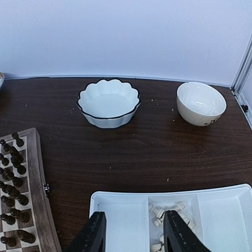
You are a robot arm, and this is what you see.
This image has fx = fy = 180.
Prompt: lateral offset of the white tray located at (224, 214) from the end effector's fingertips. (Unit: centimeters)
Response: 16.0 cm to the right or so.

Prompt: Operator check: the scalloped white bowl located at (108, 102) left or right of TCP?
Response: The answer is left.

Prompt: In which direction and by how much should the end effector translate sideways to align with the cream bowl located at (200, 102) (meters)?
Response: 0.166 m to the right, approximately.

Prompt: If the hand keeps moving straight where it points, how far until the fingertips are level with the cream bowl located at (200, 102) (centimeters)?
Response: About 34.3 cm along the axis.

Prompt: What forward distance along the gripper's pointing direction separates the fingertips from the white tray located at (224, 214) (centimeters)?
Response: Around 11.0 cm to go.

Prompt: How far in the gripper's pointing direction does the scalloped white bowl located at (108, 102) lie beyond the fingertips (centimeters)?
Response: Roughly 35.1 cm ahead of the tips.

